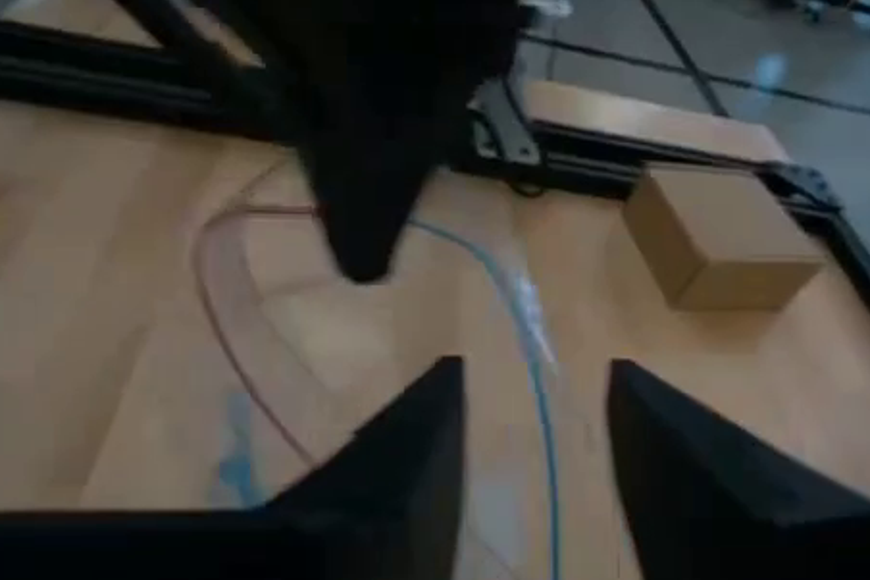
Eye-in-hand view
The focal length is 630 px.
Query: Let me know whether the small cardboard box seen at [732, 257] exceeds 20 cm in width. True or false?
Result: false
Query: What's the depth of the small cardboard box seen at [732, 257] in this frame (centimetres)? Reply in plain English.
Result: The small cardboard box seen at [732, 257] lies at roughly 42.6 cm from the camera.
